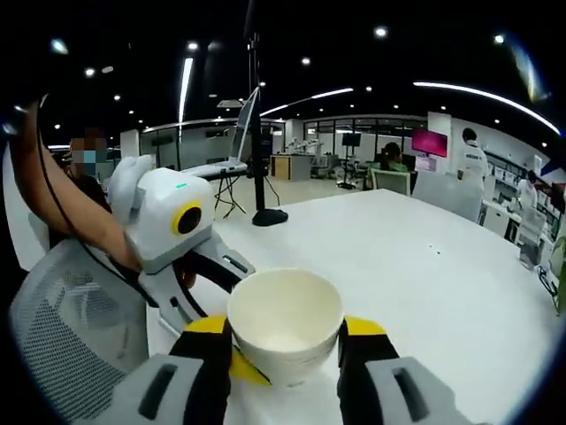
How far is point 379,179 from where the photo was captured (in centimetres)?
169.9

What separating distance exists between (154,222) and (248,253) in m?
0.28

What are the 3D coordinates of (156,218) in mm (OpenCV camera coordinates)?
(-84, -7, 102)

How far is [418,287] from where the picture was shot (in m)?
0.27

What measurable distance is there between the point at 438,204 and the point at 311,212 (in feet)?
2.60

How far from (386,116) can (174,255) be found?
5.96m

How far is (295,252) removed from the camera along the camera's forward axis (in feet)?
1.27

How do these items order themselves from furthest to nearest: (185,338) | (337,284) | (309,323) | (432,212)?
(432,212)
(337,284)
(309,323)
(185,338)

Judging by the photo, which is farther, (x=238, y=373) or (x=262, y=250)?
(x=262, y=250)

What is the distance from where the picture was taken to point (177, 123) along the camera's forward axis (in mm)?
4613

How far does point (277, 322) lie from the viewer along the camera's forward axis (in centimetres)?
9.1

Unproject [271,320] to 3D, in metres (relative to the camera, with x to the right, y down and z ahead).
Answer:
(-0.007, 0.050, 0.092)

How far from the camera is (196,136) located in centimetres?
489.9

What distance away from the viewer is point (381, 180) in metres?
1.69

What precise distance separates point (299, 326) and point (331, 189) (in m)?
4.51

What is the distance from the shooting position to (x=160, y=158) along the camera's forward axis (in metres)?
4.79

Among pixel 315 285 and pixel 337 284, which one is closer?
pixel 315 285
